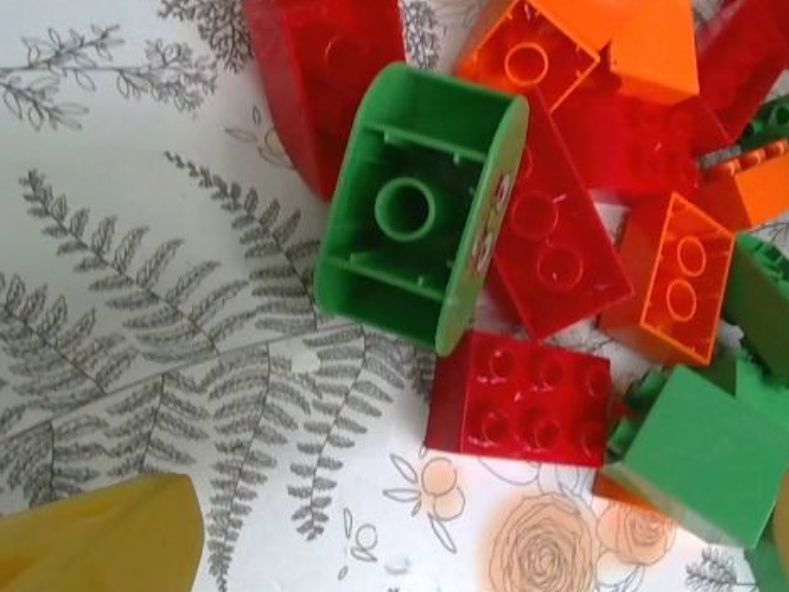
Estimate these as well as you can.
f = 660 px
A graduated filter darkens the photo progressively toward its bottom edge. Which of the green brick at pixel (422, 206) or the red brick at pixel (521, 397) gets darkened more?
Options: the red brick | the green brick
the red brick

Suppose a fan blew on the red brick at pixel (521, 397) from the side that faces away from the centre of the picture. Which way would it get pushed, right or left?
Options: right | left
left

Treating the picture as a map oriented with north at the top, which is further south: the red brick at pixel (521, 397) or the green brick at pixel (422, 206)?
Options: the red brick | the green brick
the red brick

